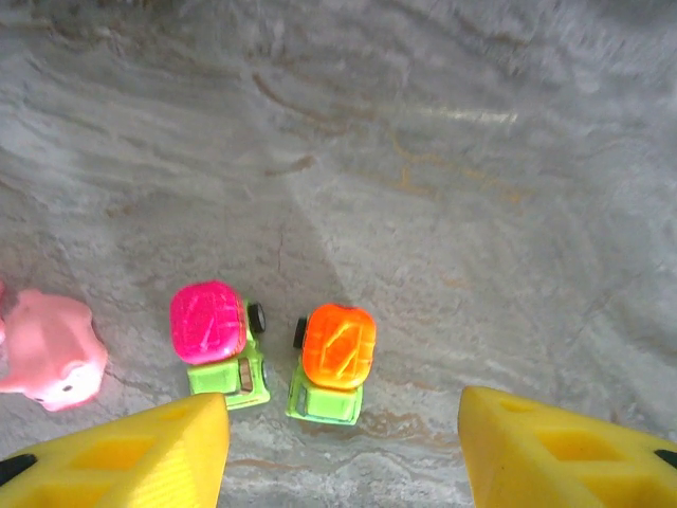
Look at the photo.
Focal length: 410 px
A tray lid slides in from the camera's right side. Which is hidden first: the pink-topped car at (217, 339) or the orange-topped car at (336, 360)?
the orange-topped car

If this photo were flipped horizontally, which side of the orange-topped car at (336, 360) would the pink-topped car at (217, 339) appear on, right or left?
right

